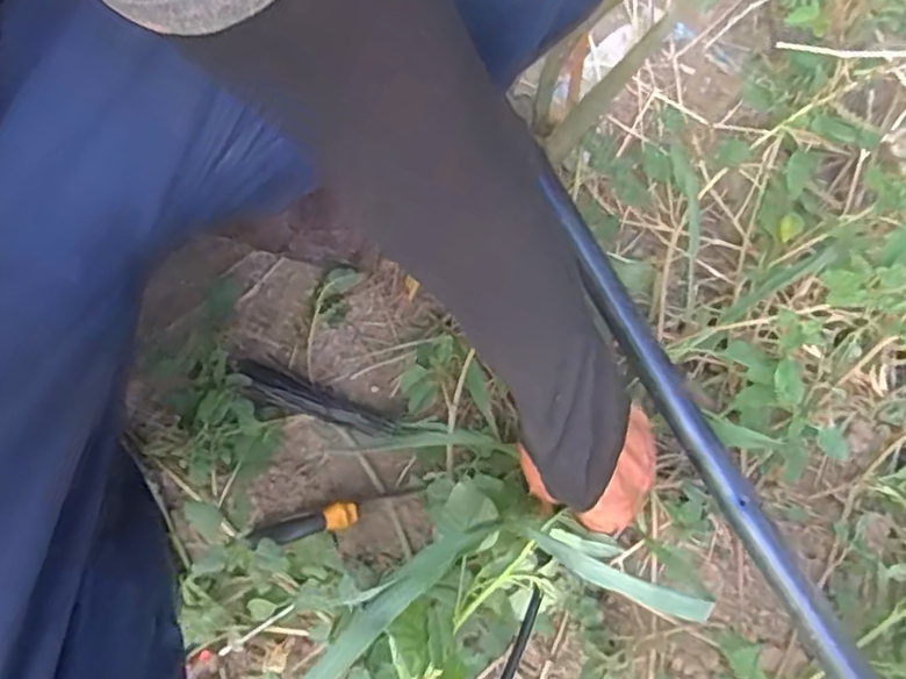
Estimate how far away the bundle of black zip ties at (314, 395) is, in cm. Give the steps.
Edges: (234, 363), (393, 433)
Real size ~ 14.2 cm
Size in the image = sqrt((393 - 234)**2 + (433 - 363)**2) = 174 px
Focal length ~ 730 px
Depth = focal length * real size / size in the image = 730 * 14.2 / 174 = 59.6 cm
